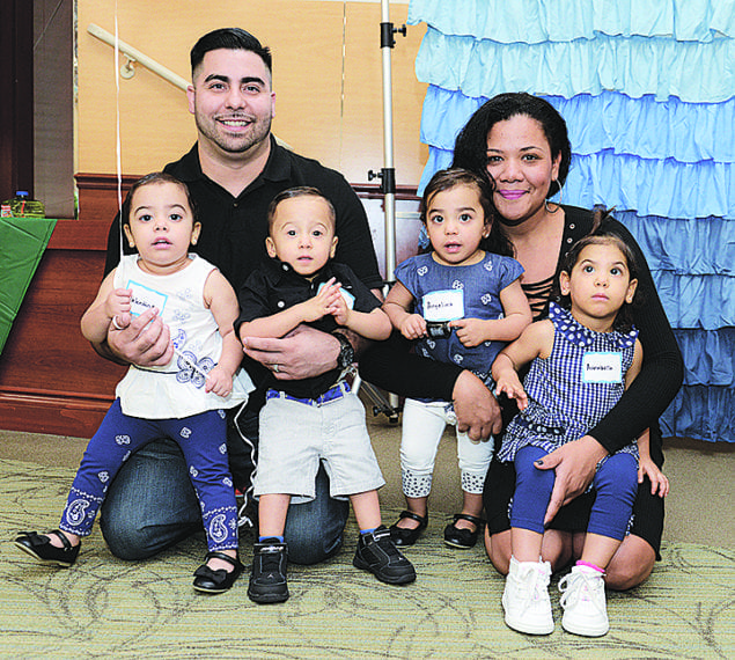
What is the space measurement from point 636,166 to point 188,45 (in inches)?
79.4

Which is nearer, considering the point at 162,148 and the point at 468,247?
the point at 468,247

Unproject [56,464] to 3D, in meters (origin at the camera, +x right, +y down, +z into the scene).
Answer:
(-0.98, 0.43, 2.18)

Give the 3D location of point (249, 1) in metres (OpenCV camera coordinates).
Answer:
(-0.54, -1.49, 3.13)

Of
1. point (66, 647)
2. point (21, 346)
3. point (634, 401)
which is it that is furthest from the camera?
point (21, 346)

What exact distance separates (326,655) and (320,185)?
1.06 metres

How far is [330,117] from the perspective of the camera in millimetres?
3223

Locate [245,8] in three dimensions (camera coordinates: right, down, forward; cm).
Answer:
(-55, -146, 313)

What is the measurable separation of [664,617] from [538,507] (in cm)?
30

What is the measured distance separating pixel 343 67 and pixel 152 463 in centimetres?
228

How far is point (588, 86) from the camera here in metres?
2.36

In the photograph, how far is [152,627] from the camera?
116 centimetres

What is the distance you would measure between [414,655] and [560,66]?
6.59 ft

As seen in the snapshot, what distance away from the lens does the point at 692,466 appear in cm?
238

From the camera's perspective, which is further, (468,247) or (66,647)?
(468,247)

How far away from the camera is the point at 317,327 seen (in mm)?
1473

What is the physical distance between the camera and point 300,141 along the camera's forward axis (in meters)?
3.22

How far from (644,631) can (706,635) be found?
0.34 ft

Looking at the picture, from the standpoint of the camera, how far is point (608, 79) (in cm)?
235

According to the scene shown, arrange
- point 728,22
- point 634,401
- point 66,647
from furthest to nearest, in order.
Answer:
1. point 728,22
2. point 634,401
3. point 66,647

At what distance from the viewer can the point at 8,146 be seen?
341 cm

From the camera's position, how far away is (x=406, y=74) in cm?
319

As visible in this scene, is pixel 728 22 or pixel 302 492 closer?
pixel 302 492
